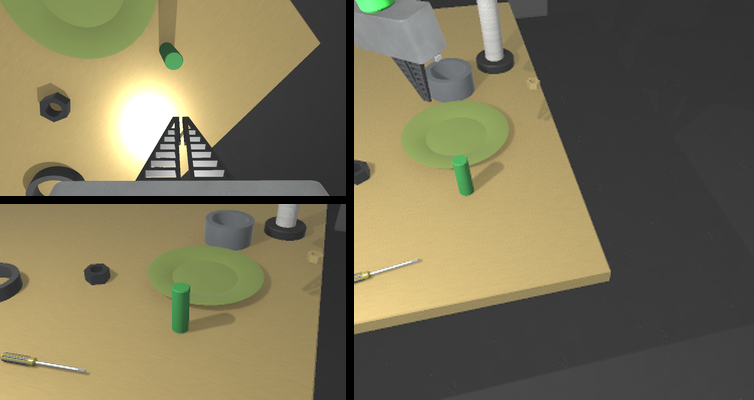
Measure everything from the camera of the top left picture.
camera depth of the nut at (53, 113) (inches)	14
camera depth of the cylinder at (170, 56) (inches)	11
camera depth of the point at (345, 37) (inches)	45
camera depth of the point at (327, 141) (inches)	56
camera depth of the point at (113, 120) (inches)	15
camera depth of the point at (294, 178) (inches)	60
